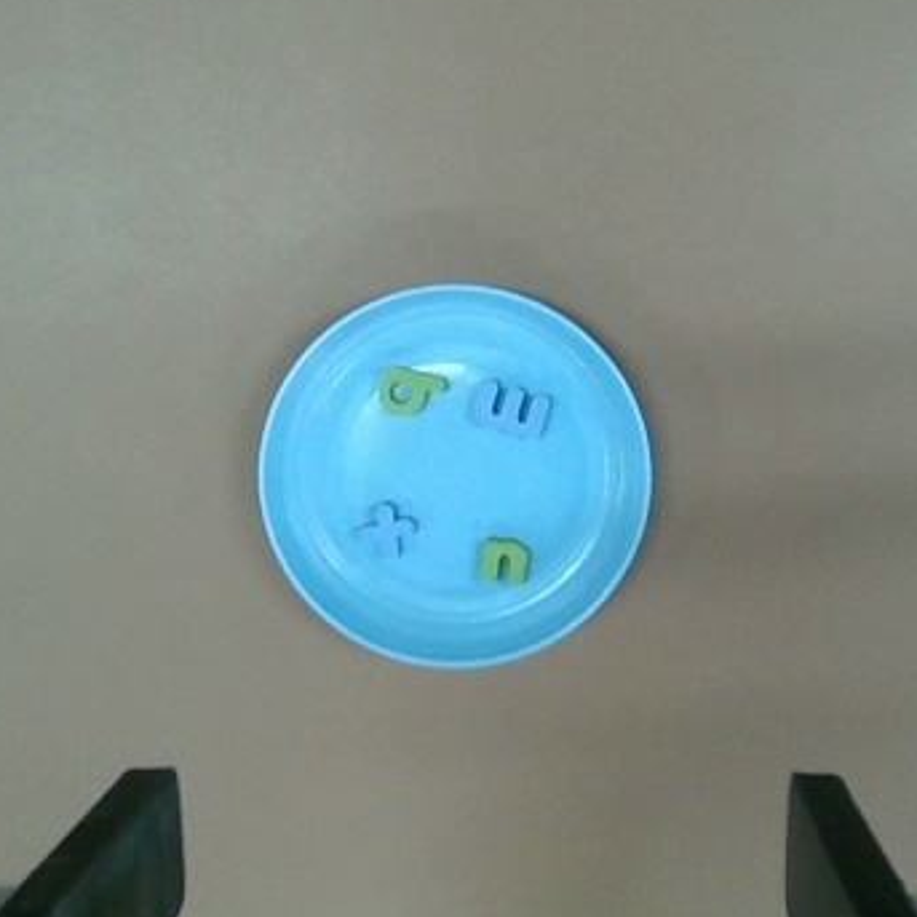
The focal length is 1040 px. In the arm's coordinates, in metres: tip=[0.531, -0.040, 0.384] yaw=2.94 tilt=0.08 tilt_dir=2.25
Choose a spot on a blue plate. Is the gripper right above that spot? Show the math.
Blue plate: pixel (453, 471)
Spot straight below the gripper: (486, 461)
Error right in the picture ≈ -0.018 m
Error up in the picture ≈ -0.005 m
Picture right, in the arm's axes = (cos(yaw), sin(yaw)) = (cos(2.94), sin(2.94)) = (-0.980, 0.200)
Picture up, in the arm's axes = (-sin(yaw), cos(yaw)) = (-0.200, -0.980)
Move = error right · picture right + error up · picture up = -0.018 · (-0.980, 0.200) + (-0.005) · (-0.200, -0.980) = (0.019, 0.001) m
New position = tip + move = (0.531, -0.040) + (0.019, 0.001) = (0.550, -0.039) m
Length of the move = √(0.019² + 0.001²) = 0.019 m
Lined up (within 0.02 m)? 0.019 < 0.02, so yes
